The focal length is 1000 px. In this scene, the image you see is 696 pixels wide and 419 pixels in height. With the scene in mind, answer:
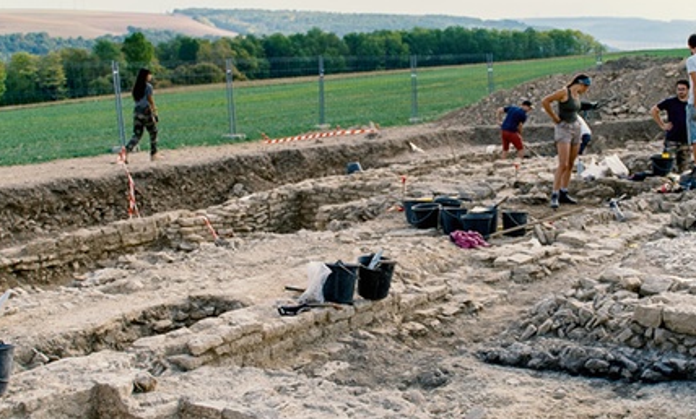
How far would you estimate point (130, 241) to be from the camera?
13.3 metres

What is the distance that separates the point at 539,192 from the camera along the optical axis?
14.0 m

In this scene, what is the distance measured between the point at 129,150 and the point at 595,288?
12099mm

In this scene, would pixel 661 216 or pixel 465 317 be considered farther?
pixel 661 216

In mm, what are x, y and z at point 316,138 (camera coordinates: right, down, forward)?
(-620, -1430, 20414)

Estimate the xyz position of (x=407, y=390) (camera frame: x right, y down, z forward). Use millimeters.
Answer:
(418, 1266, 6939)

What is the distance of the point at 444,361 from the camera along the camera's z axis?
24.9 feet

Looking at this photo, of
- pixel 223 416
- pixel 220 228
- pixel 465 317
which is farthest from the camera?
pixel 220 228

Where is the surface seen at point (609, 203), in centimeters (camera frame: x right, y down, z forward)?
(344, -8, 1290)

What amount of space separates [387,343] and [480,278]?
1.92m

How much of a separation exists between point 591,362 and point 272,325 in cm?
241

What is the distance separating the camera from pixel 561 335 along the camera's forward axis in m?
7.89

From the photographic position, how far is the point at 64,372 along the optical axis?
21.3 ft

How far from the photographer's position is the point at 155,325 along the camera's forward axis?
8645 millimetres

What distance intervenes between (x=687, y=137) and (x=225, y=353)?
955cm

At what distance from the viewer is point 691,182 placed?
43.4 feet

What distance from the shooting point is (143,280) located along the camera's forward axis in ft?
32.3

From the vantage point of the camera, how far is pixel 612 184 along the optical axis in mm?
13911

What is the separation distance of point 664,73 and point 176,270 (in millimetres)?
20077

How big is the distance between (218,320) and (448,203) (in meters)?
4.78

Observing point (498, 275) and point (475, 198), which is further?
point (475, 198)

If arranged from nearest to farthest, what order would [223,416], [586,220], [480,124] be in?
[223,416] → [586,220] → [480,124]
